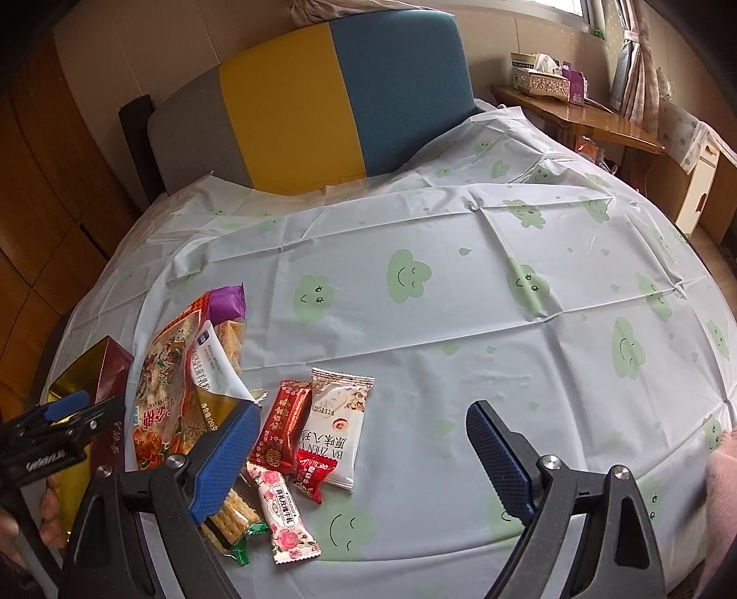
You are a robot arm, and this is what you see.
Prompt: Range to the surface at x=236, y=308? (in centimetres) Answer in a sentence.
Response: The picture puts the surface at x=236, y=308 at a depth of 27.7cm.

Prompt: Range to the surface at x=312, y=505? (in centimetres) Answer in a sentence.
Response: The picture puts the surface at x=312, y=505 at a depth of 17.4cm.

Prompt: Range to the surface at x=225, y=485? (in centimetres) Answer in a sentence.
Response: The picture puts the surface at x=225, y=485 at a depth of 7.3cm.

Prompt: Range to the surface at x=281, y=113? (in centimetres) Answer in a sentence.
Response: The picture puts the surface at x=281, y=113 at a depth of 65.8cm.

